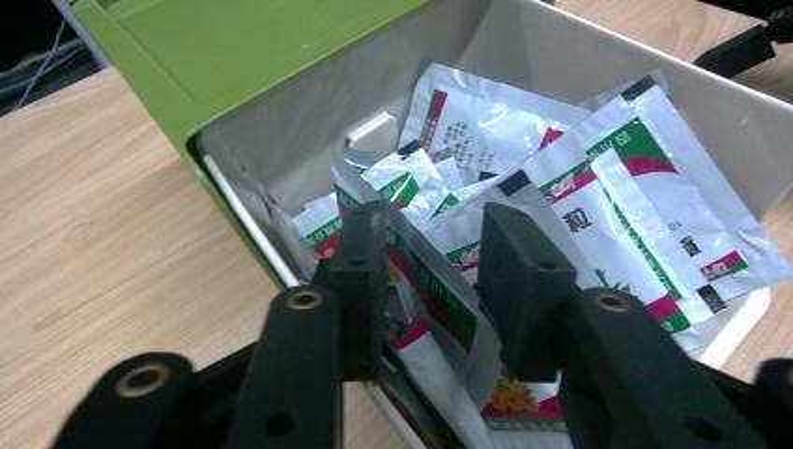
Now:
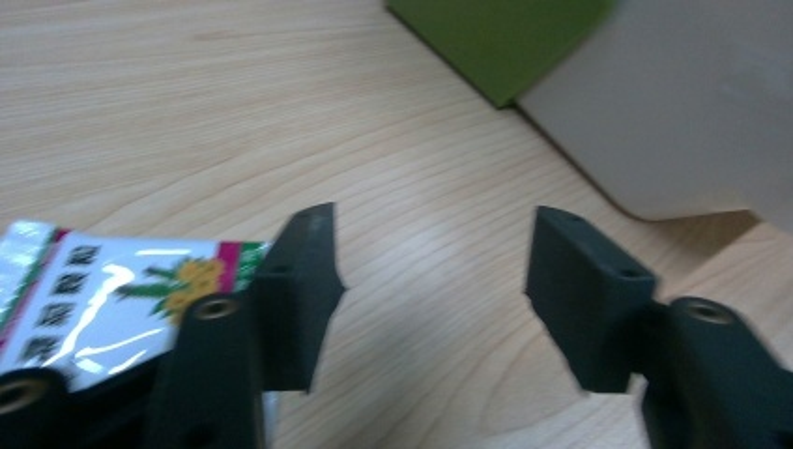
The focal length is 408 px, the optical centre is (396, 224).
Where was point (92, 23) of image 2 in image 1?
out of view
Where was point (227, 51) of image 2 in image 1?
[60, 336]
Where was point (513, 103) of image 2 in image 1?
hidden
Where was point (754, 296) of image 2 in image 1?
out of view
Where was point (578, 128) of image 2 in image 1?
hidden
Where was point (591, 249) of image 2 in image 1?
on the gripper
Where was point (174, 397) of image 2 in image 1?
on the gripper
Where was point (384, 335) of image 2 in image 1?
out of view
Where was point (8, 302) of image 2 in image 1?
out of view
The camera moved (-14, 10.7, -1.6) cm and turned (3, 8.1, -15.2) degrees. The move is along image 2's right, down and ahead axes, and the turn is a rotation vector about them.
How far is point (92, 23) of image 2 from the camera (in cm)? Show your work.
Same point in image 1: out of view, so can't triangulate
Depth ≈ 20.4 cm
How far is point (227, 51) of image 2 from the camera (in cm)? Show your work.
Same point in image 1: (60, 336)
Lens distortion: small
Corrected for the turn = (60, 336) rotated by (-3, -8.1, 15.2) degrees = (-80, 262)
Shift in x = -80 - 227 = -307 px
Pixels from centre = -80 - 396 = -476 px
Depth = (focal length × move right - pixels from centre × move ahead) / shift = (408 × (-14) - (-476) × (-1.6)) / (-307) = (-5712 - 761.6) / (-307) = -6473.6 / (-307) = 21.1 cm
